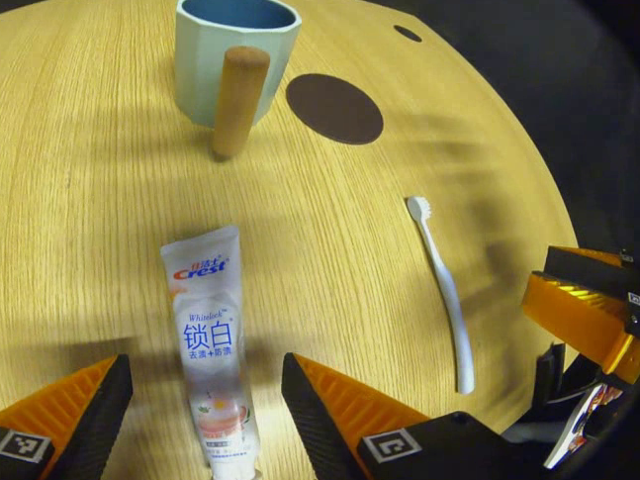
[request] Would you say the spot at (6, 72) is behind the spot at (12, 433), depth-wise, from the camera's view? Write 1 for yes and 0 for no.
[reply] 1
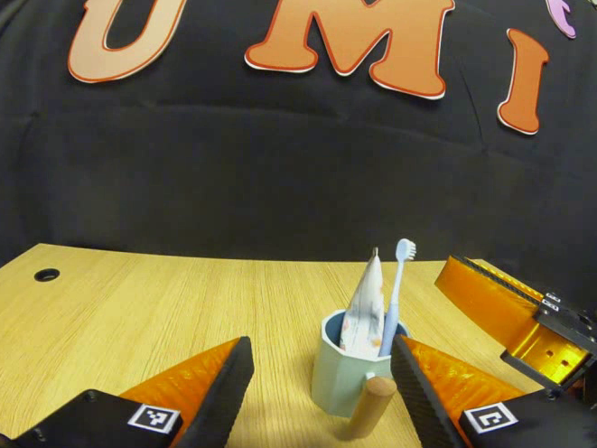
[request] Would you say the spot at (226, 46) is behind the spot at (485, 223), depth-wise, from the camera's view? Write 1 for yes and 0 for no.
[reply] 0
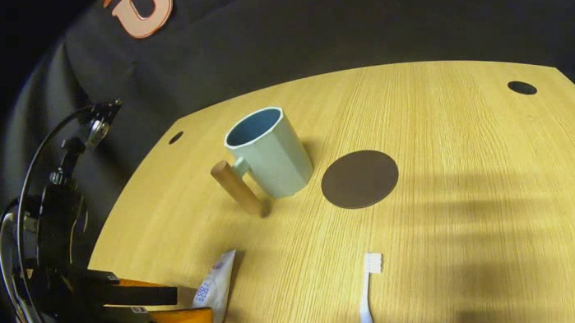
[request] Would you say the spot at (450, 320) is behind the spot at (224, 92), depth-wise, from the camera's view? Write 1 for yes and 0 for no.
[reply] 0
